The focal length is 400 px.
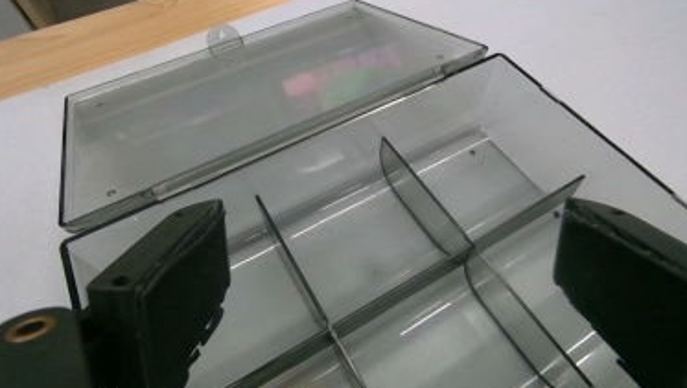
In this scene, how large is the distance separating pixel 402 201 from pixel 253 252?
0.069 meters

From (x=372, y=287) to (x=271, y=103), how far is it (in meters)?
0.116

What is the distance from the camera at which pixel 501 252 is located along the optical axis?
168 millimetres

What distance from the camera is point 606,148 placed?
146 millimetres

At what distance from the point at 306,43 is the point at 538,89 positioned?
0.141 m

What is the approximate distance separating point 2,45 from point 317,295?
0.301 meters

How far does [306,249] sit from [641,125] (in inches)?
7.42

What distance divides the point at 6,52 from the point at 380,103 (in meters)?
0.283

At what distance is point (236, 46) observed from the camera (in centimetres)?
24.2

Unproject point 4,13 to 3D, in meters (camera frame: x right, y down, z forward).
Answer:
(-0.904, -0.482, 1.073)

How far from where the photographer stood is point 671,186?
188mm

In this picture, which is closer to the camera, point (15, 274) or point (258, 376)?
point (258, 376)

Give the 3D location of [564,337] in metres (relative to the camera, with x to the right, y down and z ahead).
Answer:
(0.084, 0.054, 0.149)

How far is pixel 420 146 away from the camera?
0.641 feet

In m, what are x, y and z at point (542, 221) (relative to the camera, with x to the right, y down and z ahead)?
(0.086, 0.012, 0.172)

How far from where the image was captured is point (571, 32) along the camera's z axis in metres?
0.253

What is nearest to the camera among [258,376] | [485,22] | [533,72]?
[258,376]

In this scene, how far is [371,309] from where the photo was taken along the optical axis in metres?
0.139

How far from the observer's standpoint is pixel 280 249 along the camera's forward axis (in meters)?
0.162

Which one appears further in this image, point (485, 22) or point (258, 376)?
point (485, 22)

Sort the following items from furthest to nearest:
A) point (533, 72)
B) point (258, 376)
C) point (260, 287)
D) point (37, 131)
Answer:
1. point (533, 72)
2. point (37, 131)
3. point (260, 287)
4. point (258, 376)

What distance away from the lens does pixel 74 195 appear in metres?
0.145

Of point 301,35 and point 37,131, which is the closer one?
point 37,131
